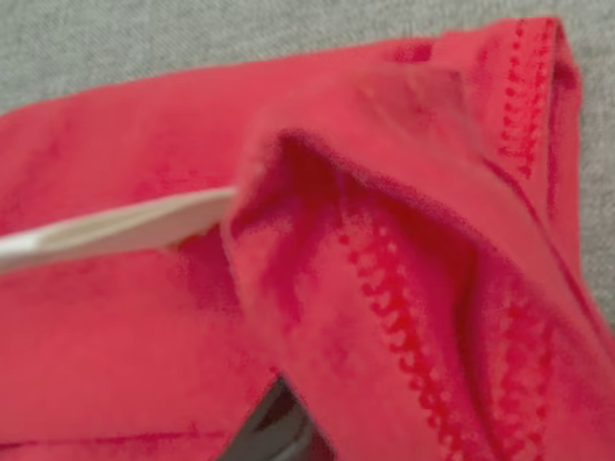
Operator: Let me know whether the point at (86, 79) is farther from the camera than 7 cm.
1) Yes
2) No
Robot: 1
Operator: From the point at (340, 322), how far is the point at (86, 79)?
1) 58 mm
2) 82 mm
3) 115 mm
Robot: 3
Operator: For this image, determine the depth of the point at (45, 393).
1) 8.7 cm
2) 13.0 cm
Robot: 2
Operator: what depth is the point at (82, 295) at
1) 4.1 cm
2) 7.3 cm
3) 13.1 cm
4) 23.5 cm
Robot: 3
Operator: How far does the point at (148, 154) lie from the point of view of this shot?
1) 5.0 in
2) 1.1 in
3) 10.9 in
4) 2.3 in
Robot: 1
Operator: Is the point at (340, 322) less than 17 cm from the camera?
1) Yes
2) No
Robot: 1
